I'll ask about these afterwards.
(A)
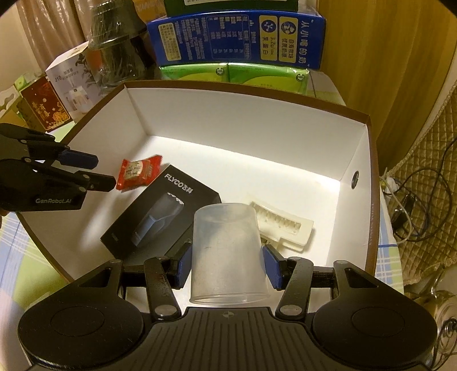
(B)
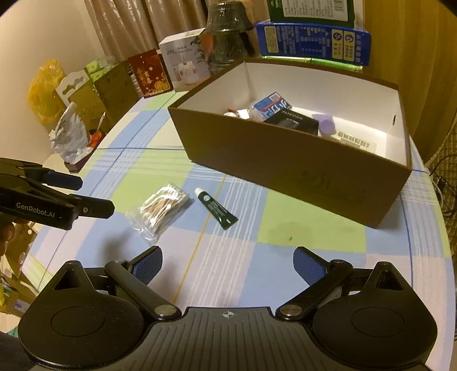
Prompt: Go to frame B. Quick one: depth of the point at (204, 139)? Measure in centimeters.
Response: ~31.7 cm

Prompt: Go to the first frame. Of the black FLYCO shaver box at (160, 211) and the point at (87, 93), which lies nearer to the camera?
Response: The black FLYCO shaver box at (160, 211)

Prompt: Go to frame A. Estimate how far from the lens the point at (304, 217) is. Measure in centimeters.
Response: ~25.0 cm

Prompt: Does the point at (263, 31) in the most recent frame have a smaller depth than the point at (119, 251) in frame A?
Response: Nope

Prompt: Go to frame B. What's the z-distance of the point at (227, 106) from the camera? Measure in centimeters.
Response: ~43.0 cm

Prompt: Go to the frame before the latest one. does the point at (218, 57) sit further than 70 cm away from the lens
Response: Nope

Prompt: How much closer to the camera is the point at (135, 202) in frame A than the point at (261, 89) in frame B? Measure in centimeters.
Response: 22.4 cm

